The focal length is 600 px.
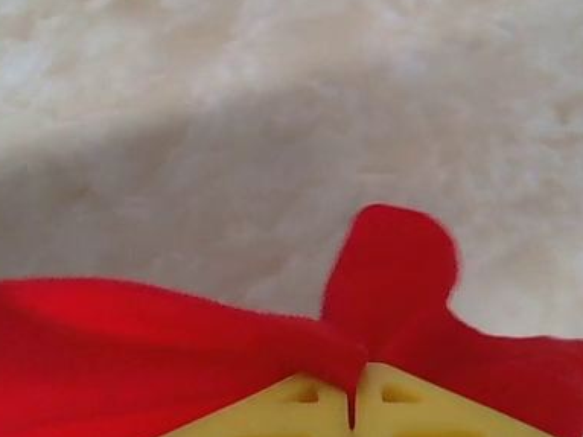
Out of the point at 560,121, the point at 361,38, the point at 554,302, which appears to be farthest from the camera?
the point at 361,38

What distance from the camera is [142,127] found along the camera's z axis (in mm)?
348

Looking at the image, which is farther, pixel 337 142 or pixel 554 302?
pixel 337 142

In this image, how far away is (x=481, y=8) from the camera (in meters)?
0.34

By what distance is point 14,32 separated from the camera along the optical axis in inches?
15.15

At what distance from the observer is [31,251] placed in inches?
13.14

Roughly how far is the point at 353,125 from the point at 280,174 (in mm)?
48

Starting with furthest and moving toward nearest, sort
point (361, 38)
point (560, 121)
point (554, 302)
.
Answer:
point (361, 38), point (560, 121), point (554, 302)

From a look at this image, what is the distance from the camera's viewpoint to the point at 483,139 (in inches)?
12.29

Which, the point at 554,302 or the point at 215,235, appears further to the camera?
the point at 215,235

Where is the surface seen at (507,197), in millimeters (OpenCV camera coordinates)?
(111, -11, 300)

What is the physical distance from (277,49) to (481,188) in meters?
0.14

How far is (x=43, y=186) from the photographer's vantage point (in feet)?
1.13

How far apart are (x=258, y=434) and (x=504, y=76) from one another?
29.6 cm

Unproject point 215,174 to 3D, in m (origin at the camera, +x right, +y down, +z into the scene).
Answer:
(-0.041, -0.025, 0.331)

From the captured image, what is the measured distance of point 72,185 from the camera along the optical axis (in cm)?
34.3

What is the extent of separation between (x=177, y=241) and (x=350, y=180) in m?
0.10

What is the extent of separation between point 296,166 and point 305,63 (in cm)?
6.6

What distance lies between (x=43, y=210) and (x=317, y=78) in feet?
0.55

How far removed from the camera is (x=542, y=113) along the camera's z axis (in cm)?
31.1

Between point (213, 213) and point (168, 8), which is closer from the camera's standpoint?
point (213, 213)

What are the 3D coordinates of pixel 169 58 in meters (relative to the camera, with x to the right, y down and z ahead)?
(-0.073, -0.096, 0.360)

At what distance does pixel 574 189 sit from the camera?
0.29 metres
